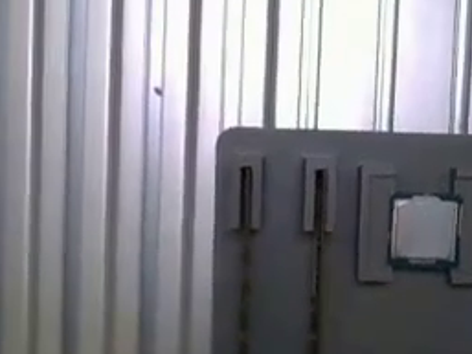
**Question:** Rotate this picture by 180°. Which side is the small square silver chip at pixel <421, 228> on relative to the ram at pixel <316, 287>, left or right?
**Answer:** Left.

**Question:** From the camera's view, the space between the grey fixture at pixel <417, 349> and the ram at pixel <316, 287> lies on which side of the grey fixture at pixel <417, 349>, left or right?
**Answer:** Left.

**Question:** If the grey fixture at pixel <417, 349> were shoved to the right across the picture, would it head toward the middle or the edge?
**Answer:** The edge.

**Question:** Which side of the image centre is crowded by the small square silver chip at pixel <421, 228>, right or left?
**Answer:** Right.

